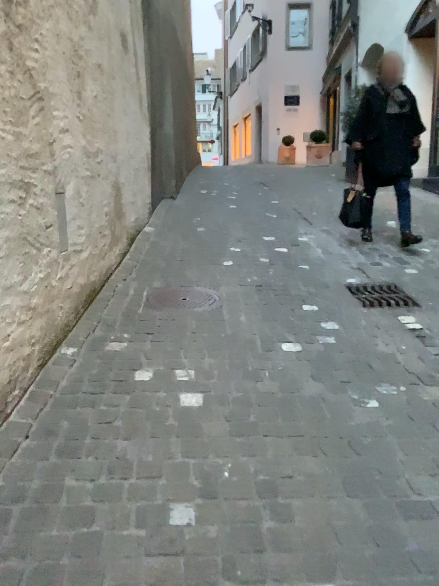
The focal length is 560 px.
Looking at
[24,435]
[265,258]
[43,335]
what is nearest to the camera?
[24,435]

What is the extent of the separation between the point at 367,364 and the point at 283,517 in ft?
3.89

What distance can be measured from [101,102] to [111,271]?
115 cm

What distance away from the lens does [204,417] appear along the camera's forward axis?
2.18 metres

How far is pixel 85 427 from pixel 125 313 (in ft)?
3.96

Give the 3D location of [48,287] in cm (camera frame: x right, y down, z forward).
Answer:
(-77, -3, 254)

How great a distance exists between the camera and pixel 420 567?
4.91 feet

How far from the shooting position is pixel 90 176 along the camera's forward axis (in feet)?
11.0

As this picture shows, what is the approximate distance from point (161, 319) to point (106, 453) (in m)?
1.30

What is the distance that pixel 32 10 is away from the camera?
2.37m

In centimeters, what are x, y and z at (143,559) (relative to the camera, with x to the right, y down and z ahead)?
(-20, 69, 149)

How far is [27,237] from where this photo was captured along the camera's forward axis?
89.9 inches

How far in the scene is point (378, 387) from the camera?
8.02 feet

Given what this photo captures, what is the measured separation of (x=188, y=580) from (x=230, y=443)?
62 cm

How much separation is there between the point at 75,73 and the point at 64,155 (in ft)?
1.86

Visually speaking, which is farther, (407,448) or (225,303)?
(225,303)

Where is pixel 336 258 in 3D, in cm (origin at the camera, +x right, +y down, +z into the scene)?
(95, -28, 453)

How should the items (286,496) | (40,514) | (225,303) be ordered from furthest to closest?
(225,303), (286,496), (40,514)

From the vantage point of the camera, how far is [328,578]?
1.45m

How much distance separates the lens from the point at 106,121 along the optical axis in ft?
12.6

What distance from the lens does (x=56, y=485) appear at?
1.76 metres

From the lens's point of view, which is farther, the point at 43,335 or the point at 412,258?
the point at 412,258

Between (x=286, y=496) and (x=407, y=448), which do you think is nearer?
(x=286, y=496)
